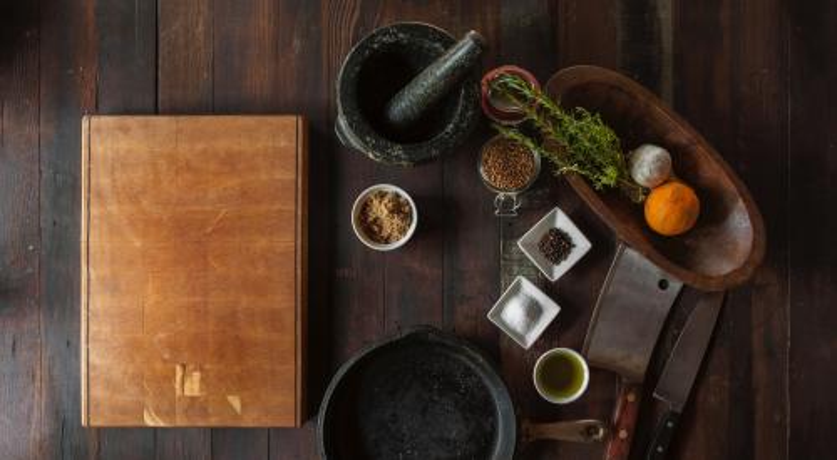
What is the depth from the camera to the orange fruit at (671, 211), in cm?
112.6
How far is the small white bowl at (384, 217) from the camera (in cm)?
120.9
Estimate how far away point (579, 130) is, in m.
1.127
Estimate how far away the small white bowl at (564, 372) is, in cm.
121.3
